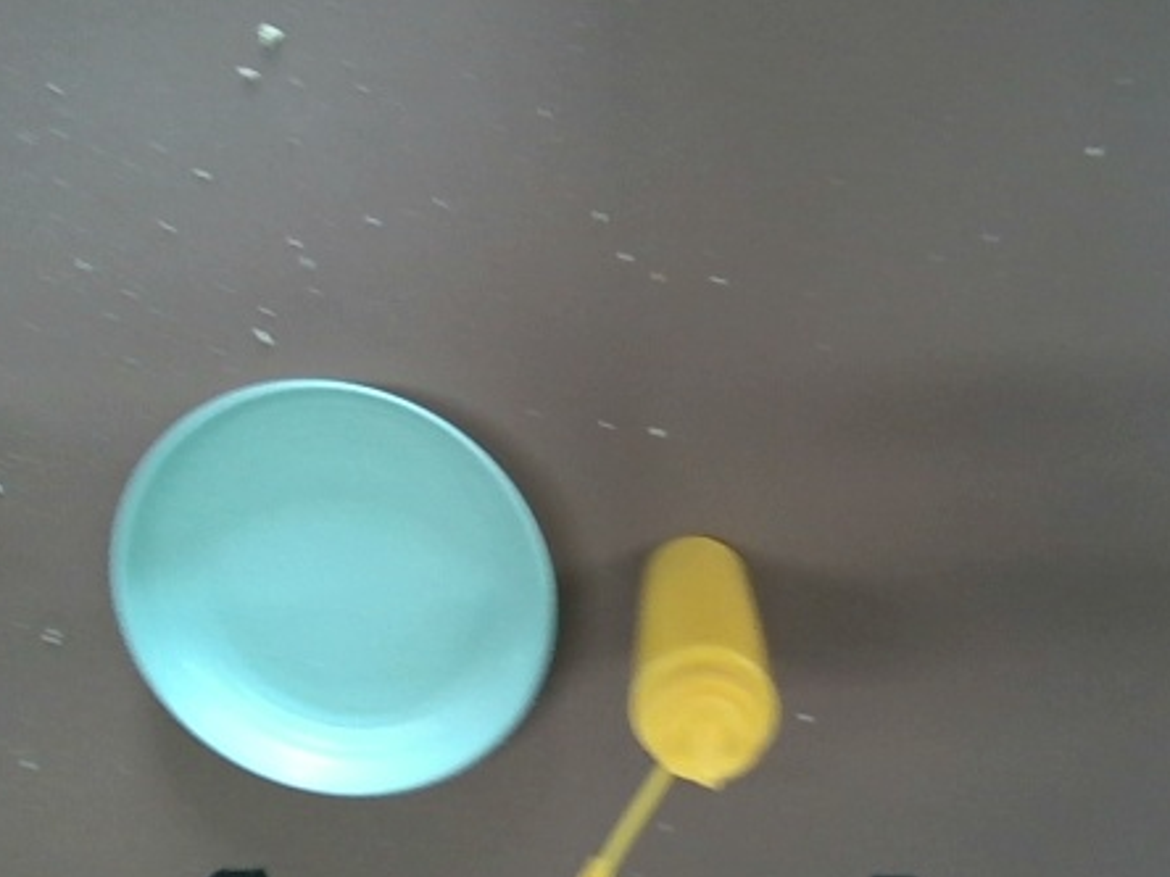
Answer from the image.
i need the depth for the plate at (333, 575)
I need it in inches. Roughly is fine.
about 19 in
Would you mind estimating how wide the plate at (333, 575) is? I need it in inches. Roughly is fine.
about 8 in
